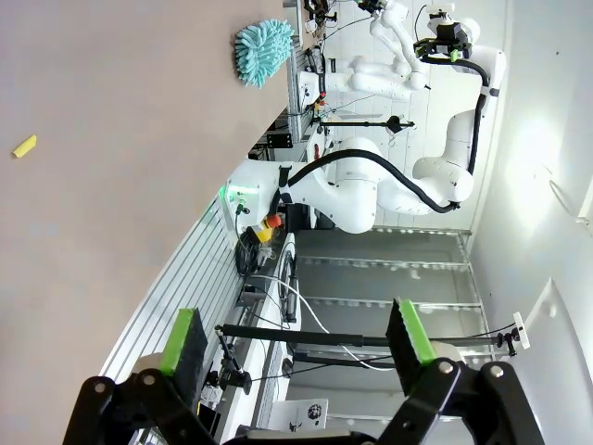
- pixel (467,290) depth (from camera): 10.0ft
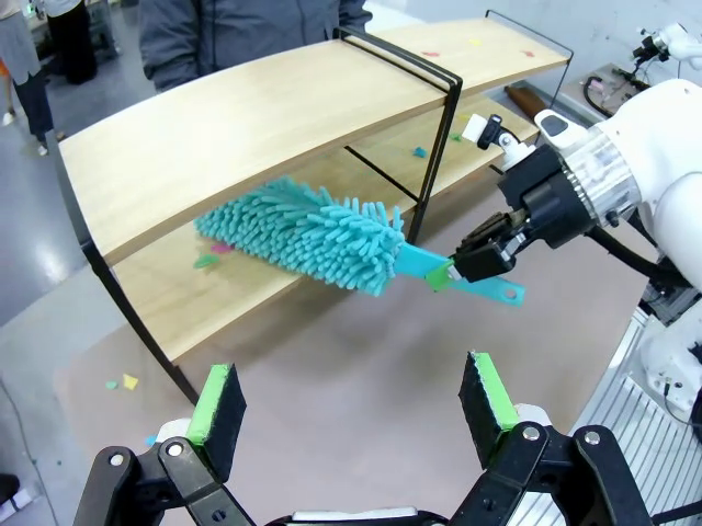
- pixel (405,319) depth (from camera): 2.1ft
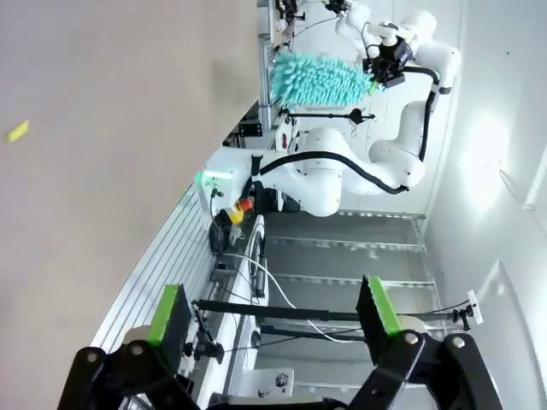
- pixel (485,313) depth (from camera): 6.3ft
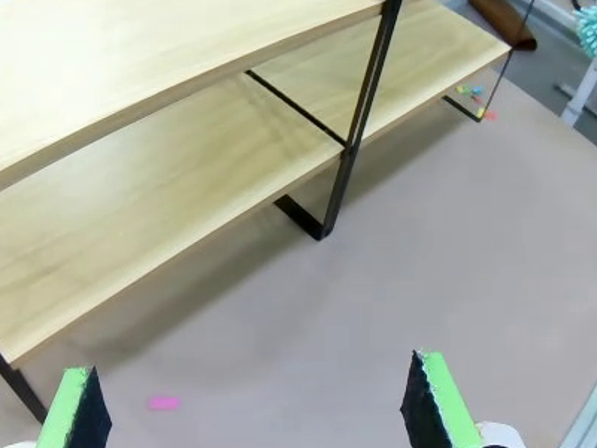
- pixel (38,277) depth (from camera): 1.4ft
